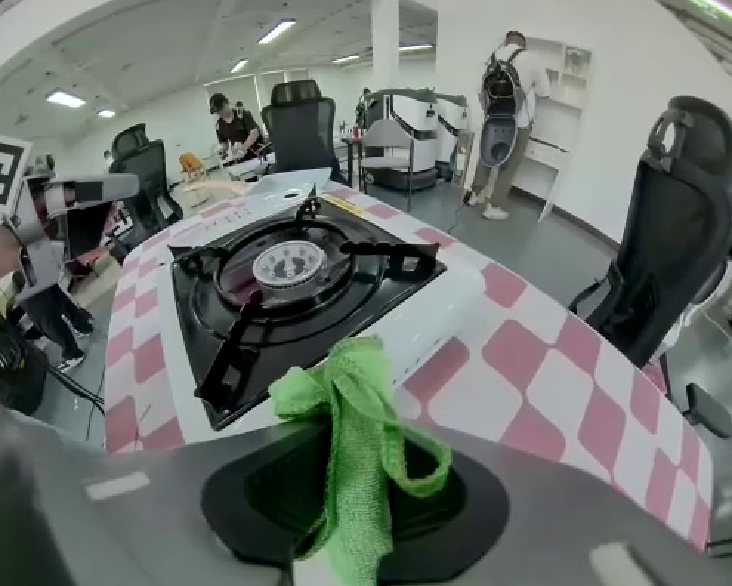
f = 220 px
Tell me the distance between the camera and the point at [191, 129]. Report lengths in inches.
~156.0 inches.
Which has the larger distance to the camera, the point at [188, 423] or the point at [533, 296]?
The point at [533, 296].
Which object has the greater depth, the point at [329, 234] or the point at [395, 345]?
The point at [329, 234].
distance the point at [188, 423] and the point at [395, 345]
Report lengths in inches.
~5.5 inches.
